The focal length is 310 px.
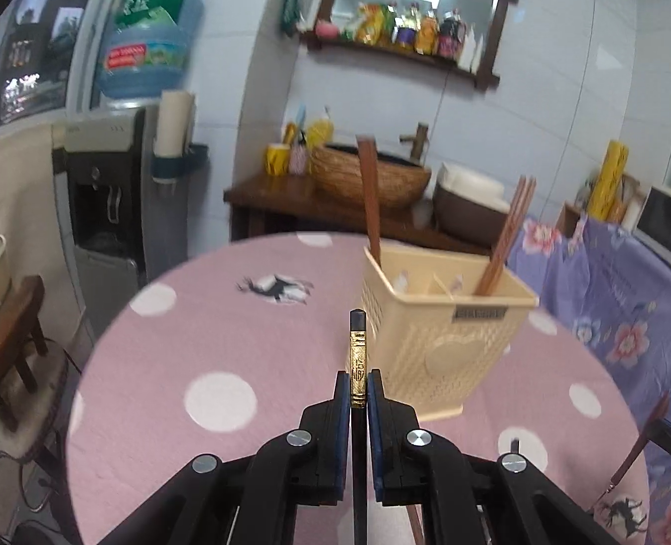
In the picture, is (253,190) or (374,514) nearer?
(374,514)

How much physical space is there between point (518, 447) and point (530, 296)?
171 millimetres

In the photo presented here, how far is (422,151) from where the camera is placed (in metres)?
1.062

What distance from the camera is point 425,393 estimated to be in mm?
246

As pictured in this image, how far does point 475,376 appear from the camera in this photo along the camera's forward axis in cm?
25.1

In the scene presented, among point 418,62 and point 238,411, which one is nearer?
point 238,411

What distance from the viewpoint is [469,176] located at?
70.9 cm

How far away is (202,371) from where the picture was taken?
11.12 inches

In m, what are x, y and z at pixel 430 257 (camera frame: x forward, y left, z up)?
(0.251, -0.080, 0.013)

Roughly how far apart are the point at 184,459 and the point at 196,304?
218 mm

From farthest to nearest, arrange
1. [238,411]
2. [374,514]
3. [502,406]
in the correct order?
[502,406]
[238,411]
[374,514]

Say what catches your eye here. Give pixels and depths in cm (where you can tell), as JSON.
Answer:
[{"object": "cream utensil holder", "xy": [438, 351], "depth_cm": 21.2}, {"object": "black chopstick", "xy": [357, 361]}]

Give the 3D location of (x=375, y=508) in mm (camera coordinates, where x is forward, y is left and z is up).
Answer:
(187, -29, -185)

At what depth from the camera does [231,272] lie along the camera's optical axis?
0.455m

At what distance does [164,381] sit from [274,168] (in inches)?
36.92

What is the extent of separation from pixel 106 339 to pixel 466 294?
40.4 cm

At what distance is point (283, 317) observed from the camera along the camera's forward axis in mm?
383

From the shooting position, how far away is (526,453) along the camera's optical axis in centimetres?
23.9
